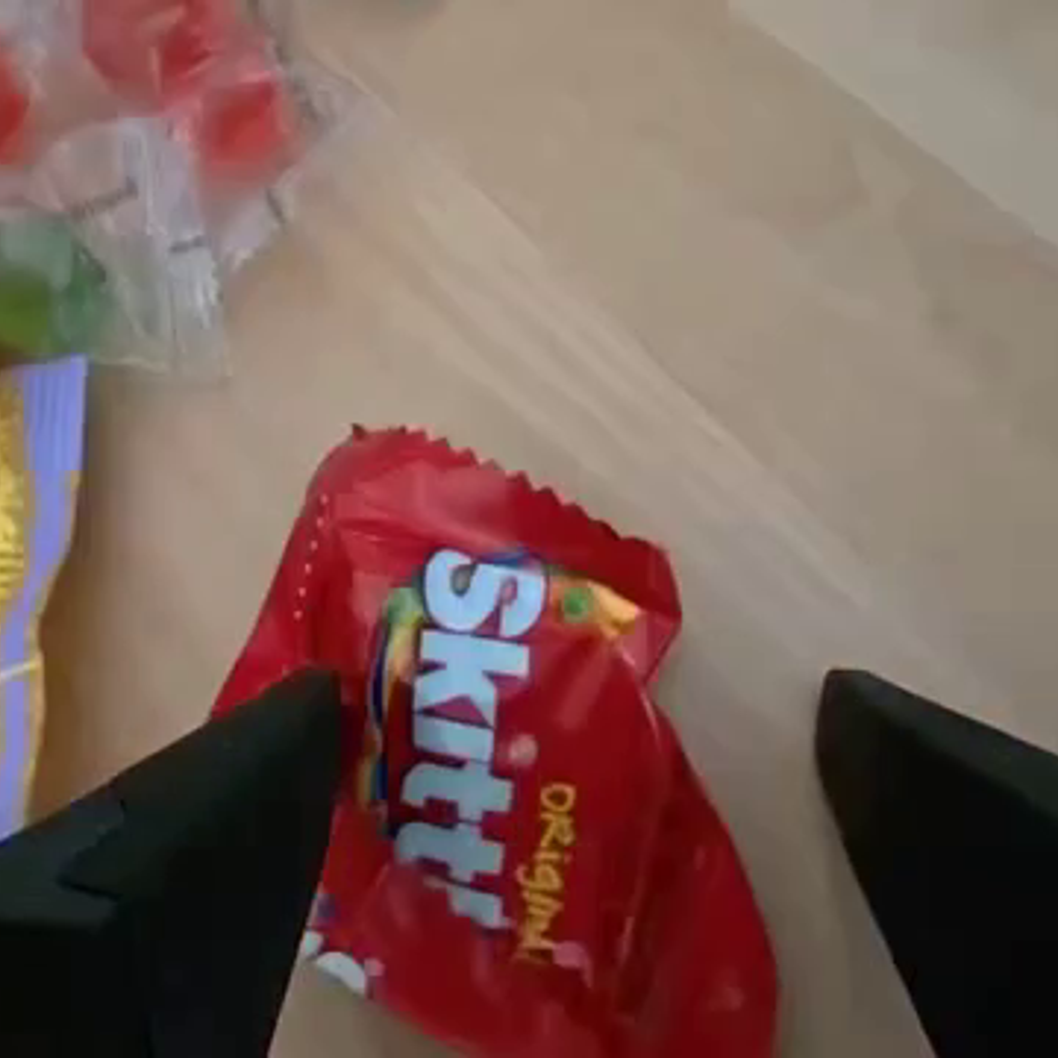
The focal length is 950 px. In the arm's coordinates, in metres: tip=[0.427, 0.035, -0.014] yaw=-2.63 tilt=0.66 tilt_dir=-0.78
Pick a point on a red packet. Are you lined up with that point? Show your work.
Red packet: pixel (509, 777)
Spot straight below the gripper: (586, 697)
Gap right in the picture ≈ -0.005 m
Gap up in the picture ≈ -0.009 m
Picture right, in the arm's axes = (cos(yaw), sin(yaw)) = (cos(-2.63), sin(-2.63)) = (-0.872, -0.490)
Picture up, in the arm's axes = (-sin(yaw), cos(yaw)) = (0.490, -0.872)
Move = gap right × picture right + gap up × picture up = -0.005 × (-0.872, -0.490) + (-0.009) × (0.490, -0.872) = (0.000, 0.010) m
Target = tip + move = (0.427, 0.035) + (0.000, 0.010) = (0.427, 0.045) m
Length of the move = √(0.000² + 0.010²) = 0.010 m
Lined up (within 0.02 m)? 0.010 < 0.02, so yes
